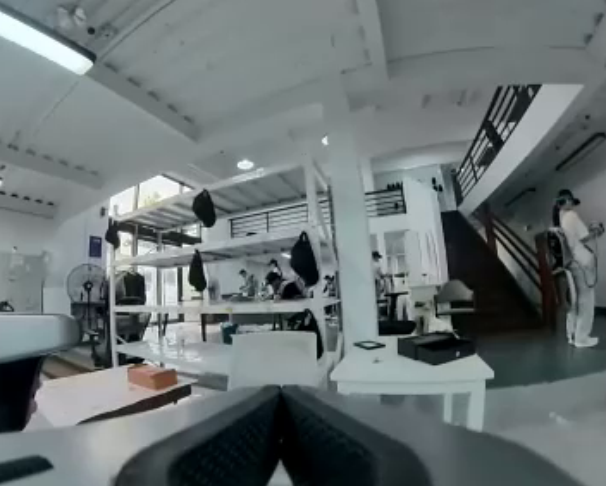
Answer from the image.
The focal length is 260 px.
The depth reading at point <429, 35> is 1.6 metres.
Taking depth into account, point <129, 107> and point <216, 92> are 0.8 metres apart.
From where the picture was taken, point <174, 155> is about 2.7 metres away.
